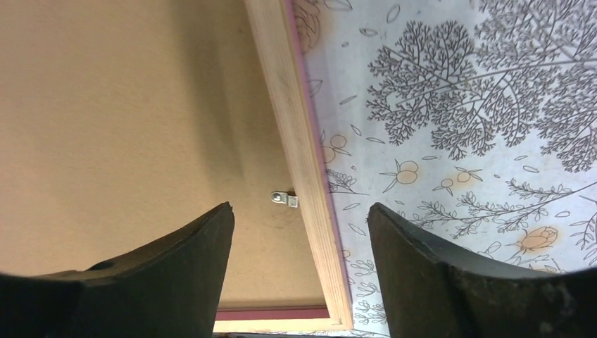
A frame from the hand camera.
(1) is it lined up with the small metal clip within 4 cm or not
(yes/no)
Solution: Yes
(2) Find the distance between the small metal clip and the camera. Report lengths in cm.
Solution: 17.6
